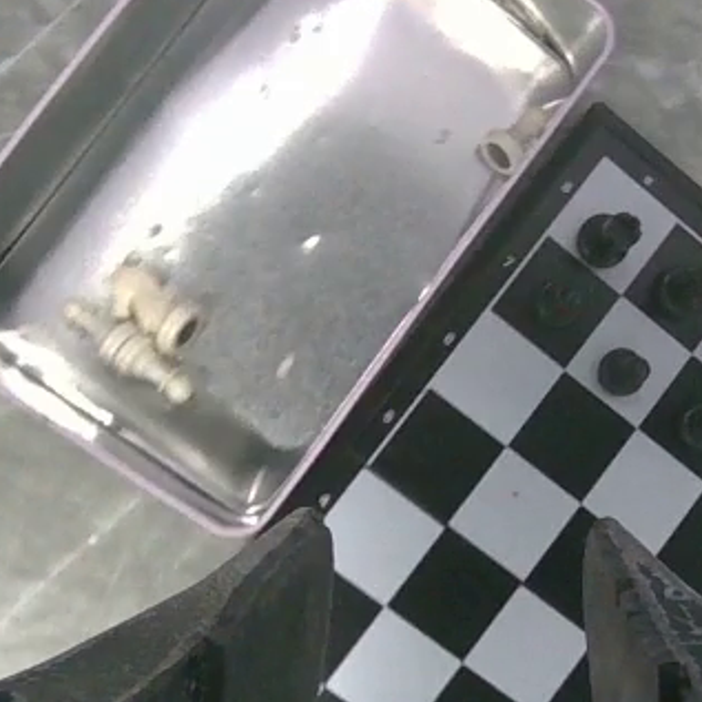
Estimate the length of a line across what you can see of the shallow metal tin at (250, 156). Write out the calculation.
Real span ≈ 12.9 cm
Opposite edges: (92, 40), (430, 287)
Span in the image = sqrt((430 - 92)^2 + (287 - 40)^2) = 419 px
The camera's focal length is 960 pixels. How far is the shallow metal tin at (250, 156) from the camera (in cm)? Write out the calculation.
Depth = focal length * real span / span in the image = 960 * 12.9 / 419 = 29.6 cm
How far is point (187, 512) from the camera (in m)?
0.308
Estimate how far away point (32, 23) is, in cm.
30.0
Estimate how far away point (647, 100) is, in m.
0.335
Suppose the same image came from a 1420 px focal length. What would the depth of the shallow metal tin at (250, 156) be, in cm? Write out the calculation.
Depth = focal length * real span / span in the image = 1420 * 12.9 / 419 = 43.7 cm
